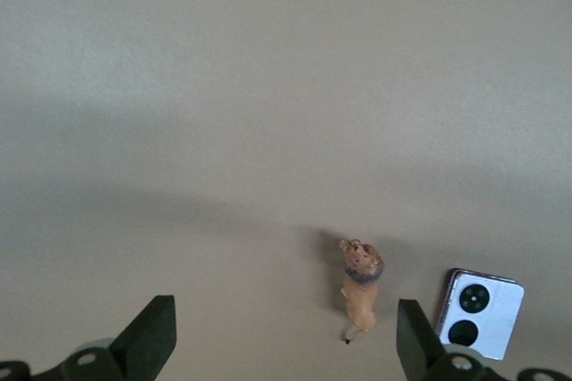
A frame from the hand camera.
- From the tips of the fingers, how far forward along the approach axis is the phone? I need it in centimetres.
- 21.0 cm
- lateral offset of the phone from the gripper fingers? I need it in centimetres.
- right 18.3 cm
